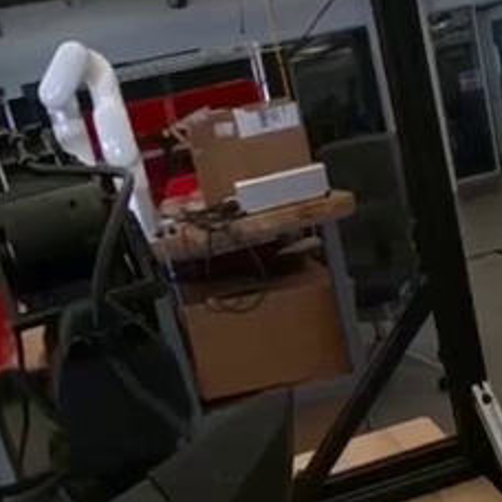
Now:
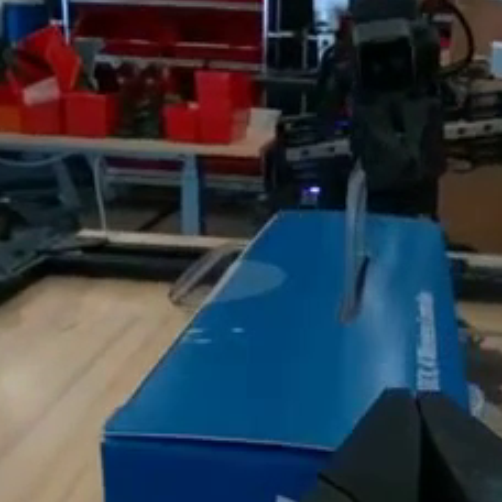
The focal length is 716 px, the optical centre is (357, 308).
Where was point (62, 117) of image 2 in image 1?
out of view
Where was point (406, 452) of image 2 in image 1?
on the gripper
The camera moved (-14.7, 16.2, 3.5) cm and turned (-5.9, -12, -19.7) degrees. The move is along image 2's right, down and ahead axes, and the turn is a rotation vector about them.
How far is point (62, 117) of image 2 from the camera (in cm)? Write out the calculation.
Match in image 1: out of view, so can't triangulate
Estimated depth ≈ 218.1 cm
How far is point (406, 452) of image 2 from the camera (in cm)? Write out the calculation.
Match in image 1: it moves with the camera, so can't triangulate
Estimated depth ≈ 8.2 cm
